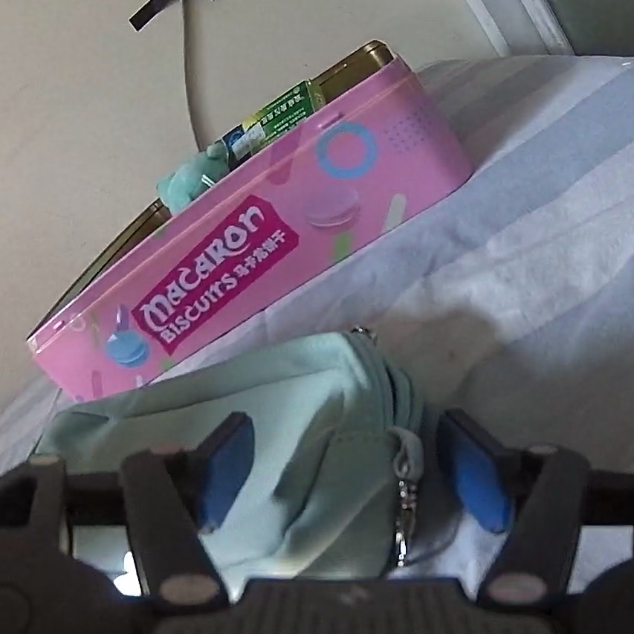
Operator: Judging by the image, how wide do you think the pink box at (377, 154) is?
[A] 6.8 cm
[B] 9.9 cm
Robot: A
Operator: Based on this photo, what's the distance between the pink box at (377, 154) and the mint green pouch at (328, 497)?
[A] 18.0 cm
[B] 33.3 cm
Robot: A
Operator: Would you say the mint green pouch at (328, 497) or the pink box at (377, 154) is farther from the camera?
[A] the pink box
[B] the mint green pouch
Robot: A
